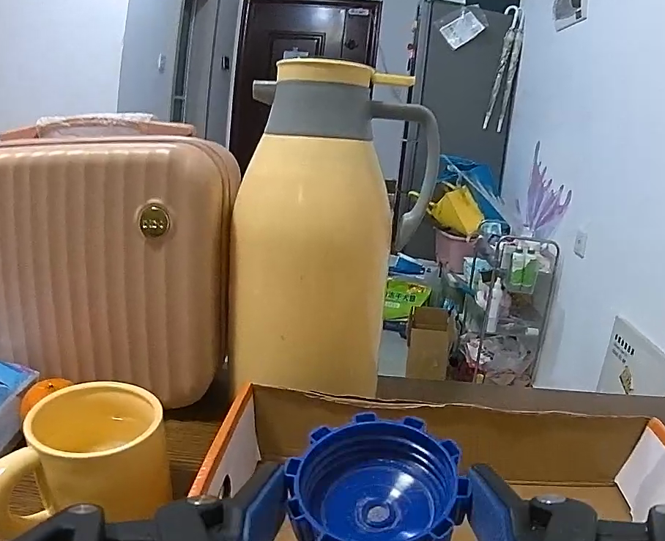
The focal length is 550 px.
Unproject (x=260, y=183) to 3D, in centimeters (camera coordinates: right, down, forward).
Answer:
(-5.7, -6.9, 43.1)

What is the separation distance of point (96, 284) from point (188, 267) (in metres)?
0.084

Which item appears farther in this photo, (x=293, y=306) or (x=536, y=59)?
(x=536, y=59)

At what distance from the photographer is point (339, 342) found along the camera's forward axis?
45.3cm

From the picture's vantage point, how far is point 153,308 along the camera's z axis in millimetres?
435

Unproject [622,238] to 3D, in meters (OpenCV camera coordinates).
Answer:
(0.863, -0.117, 1.483)

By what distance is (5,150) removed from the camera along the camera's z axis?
419mm

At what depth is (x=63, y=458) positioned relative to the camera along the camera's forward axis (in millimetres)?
278

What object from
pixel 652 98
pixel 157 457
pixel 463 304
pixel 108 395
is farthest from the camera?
pixel 463 304

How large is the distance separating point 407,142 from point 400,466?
9.694ft

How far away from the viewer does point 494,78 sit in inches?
110.48

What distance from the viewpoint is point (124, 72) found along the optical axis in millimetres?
2501

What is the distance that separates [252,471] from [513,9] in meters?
3.018

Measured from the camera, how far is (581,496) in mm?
382

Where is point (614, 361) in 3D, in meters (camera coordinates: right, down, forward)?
(0.795, 0.241, 1.389)

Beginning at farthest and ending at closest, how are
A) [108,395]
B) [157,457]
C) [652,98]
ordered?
[652,98] > [108,395] > [157,457]

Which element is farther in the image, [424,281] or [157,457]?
[424,281]

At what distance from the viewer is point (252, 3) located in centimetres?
435.1

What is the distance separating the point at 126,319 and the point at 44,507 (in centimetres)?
17.5

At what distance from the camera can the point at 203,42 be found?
3.837 m

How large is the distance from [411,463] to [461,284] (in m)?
2.398

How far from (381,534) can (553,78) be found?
7.970ft

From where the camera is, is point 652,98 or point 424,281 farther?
point 424,281
